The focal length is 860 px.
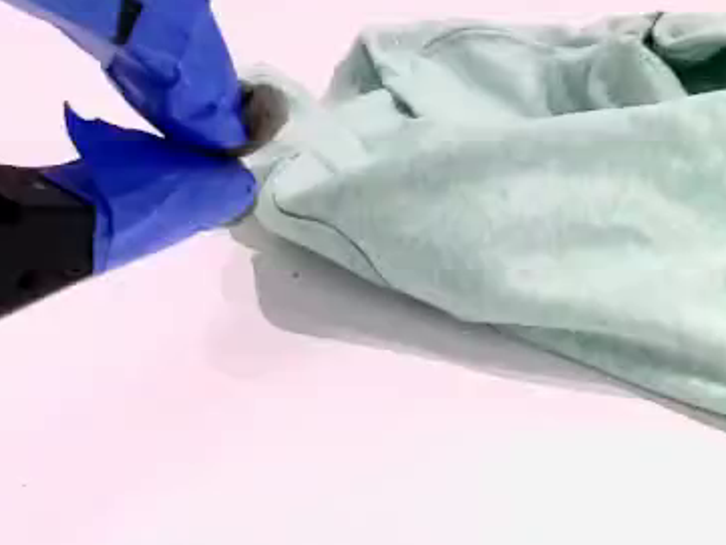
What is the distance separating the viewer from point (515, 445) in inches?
5.70

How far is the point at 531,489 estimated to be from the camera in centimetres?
13.7

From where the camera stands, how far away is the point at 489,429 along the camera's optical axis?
148mm

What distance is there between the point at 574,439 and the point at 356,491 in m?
0.04

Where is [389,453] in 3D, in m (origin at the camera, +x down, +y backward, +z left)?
(0.032, -0.148, -0.004)

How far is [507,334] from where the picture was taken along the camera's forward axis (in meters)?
0.17

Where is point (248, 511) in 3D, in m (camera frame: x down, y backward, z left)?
(0.041, -0.142, 0.018)

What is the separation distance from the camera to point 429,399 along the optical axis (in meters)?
0.16

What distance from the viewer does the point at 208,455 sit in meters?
0.15

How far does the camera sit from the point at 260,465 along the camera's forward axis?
15.1 cm

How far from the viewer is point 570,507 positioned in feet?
0.44
